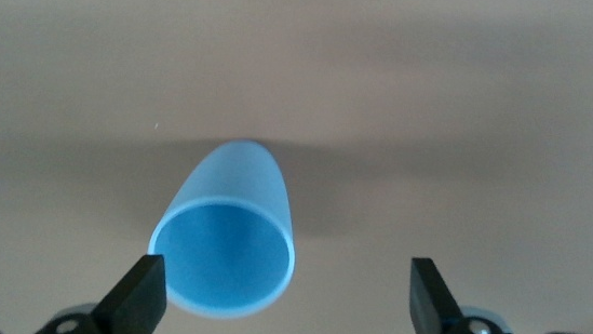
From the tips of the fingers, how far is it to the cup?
144 mm
